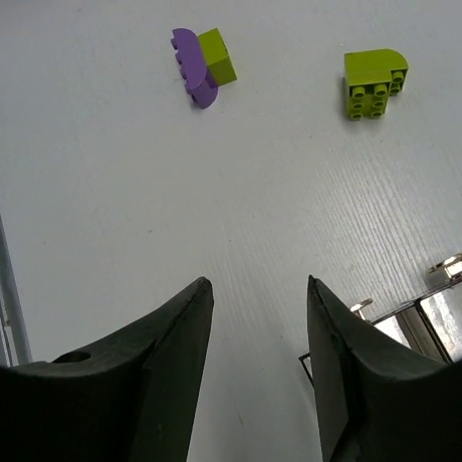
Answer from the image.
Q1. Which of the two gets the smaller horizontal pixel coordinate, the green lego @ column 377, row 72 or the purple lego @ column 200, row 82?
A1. the purple lego

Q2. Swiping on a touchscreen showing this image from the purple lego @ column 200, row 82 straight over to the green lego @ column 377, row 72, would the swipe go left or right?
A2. right

